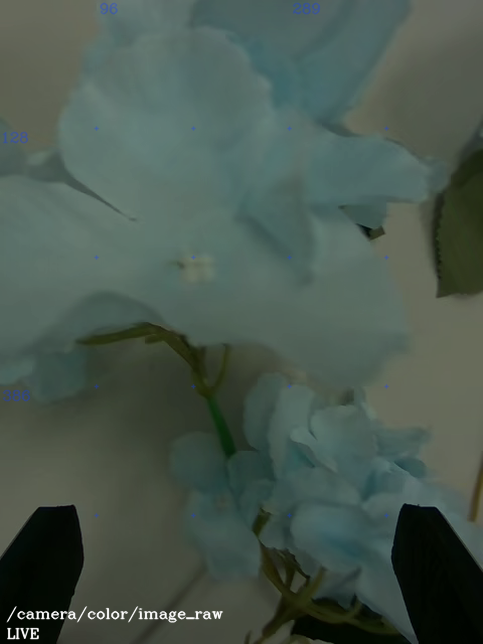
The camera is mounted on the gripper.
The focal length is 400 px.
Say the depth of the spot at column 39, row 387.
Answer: 16.5 centimetres
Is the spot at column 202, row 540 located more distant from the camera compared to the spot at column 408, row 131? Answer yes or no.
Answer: no
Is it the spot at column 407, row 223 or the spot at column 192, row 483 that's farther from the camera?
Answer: the spot at column 407, row 223
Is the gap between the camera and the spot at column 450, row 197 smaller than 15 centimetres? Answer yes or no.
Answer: no
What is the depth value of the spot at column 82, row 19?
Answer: 16.8 centimetres
